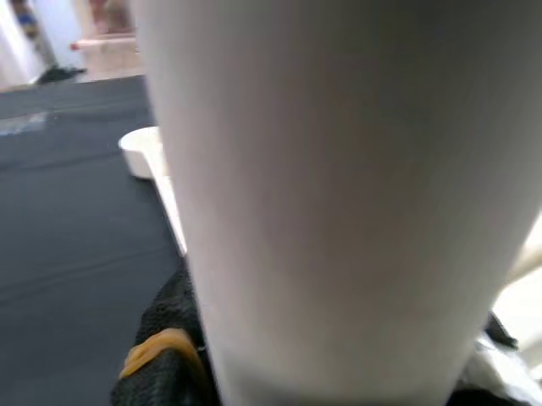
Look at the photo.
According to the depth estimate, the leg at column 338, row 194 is 4.5 cm from the camera.
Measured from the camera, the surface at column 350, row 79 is 3.9 cm away.
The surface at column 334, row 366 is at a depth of 6.5 cm.
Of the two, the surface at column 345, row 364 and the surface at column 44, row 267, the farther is the surface at column 44, row 267.
